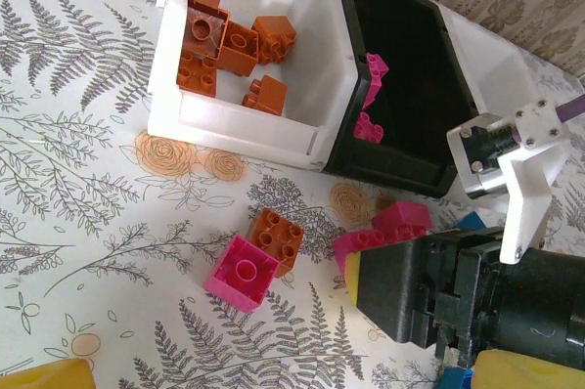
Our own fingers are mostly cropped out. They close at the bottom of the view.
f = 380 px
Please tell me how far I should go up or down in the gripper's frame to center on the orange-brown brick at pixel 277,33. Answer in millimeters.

85 millimeters up.

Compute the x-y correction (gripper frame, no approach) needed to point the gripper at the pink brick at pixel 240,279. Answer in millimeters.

22 millimeters left, then 44 millimeters down.

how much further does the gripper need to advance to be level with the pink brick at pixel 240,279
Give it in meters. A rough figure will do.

0.11 meters.

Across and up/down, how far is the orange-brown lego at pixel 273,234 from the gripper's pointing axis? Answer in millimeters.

4 millimeters left, then 32 millimeters down.

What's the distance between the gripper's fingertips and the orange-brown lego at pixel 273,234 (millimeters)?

150 millimeters.

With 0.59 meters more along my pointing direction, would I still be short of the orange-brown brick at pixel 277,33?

No.

